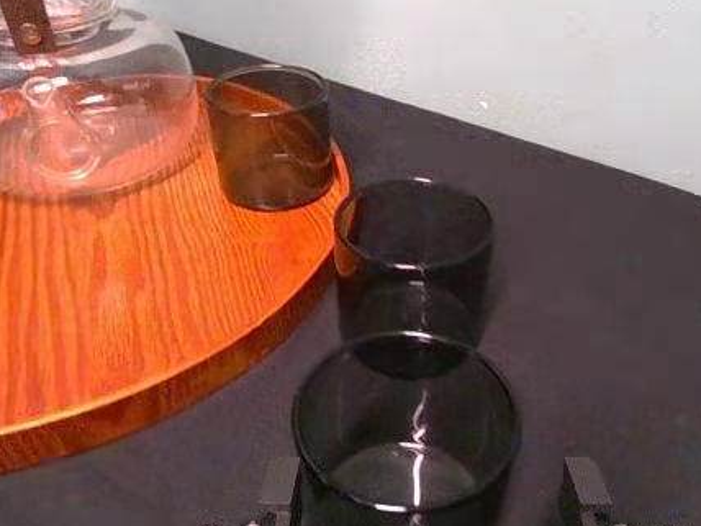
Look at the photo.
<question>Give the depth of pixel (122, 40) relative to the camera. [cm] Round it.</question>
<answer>roughly 36 cm</answer>
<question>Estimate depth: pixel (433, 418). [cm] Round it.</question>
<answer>roughly 23 cm</answer>
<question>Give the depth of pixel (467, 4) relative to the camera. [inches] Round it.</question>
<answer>roughly 17 in</answer>
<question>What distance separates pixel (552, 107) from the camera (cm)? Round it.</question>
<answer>roughly 42 cm</answer>
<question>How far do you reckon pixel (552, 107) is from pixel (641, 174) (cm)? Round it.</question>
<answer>roughly 7 cm</answer>
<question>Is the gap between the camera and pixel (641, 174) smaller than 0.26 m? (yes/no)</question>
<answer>no</answer>
